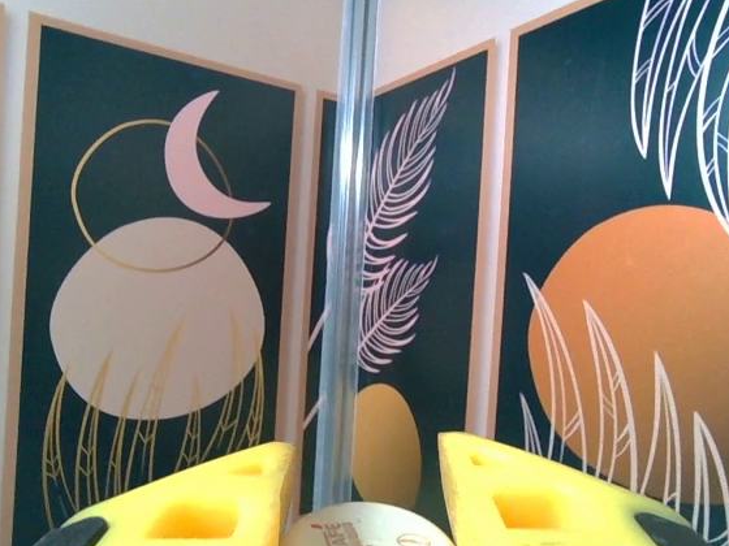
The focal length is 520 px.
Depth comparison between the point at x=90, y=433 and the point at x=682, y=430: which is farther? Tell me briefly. It would be the point at x=90, y=433.
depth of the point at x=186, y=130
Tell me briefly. About 63.7 cm from the camera.
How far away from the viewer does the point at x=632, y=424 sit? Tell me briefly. Approximately 41.9 cm.
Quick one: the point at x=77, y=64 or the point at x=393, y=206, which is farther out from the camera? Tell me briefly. That would be the point at x=393, y=206.
